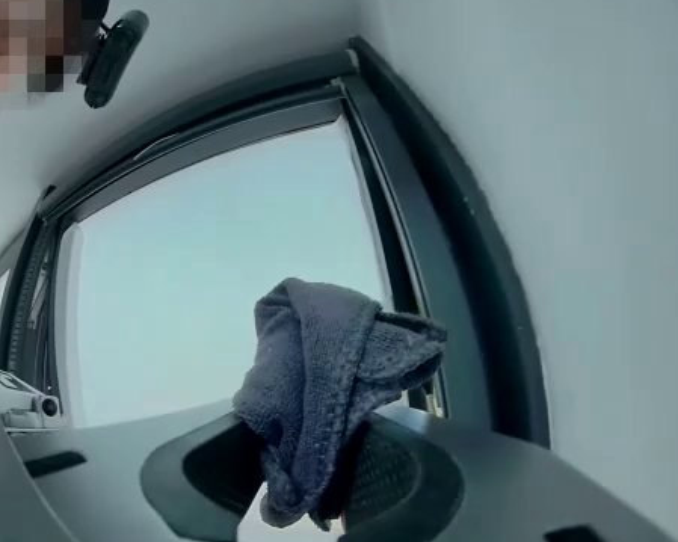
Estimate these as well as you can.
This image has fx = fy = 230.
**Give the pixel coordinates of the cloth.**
column 320, row 375

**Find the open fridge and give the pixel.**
Can't see any open fridge.

